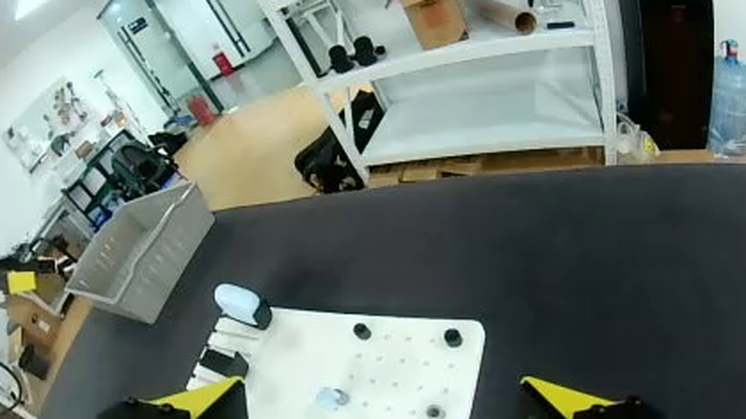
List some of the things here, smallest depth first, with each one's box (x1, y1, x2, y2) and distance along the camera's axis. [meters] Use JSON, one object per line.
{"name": "light blue plastic part", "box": [314, 387, 350, 410], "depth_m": 0.287}
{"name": "light blue plastic part", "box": [215, 284, 261, 325], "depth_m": 0.339}
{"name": "gray plastic crate", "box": [67, 183, 213, 323], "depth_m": 0.437}
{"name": "white metal shelf", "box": [316, 27, 595, 92], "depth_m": 1.098}
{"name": "white metal shelf", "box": [364, 87, 604, 167], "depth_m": 1.446}

